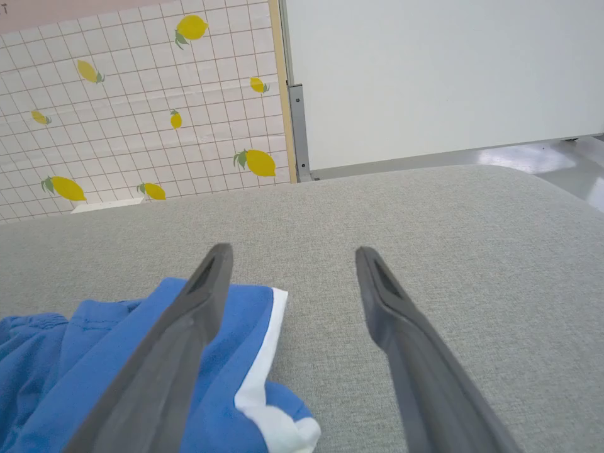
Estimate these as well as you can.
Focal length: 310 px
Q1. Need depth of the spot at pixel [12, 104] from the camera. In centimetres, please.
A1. 73.7 cm.

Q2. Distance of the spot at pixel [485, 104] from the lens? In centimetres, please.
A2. 104.1 cm, roughly.

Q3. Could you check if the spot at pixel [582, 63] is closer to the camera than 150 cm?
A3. Yes

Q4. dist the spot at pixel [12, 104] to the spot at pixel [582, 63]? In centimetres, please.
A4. Straight line: 167.4 cm.

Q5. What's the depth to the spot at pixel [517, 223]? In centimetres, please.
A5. Its depth is about 30.1 cm.

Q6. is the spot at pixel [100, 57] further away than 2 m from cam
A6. No

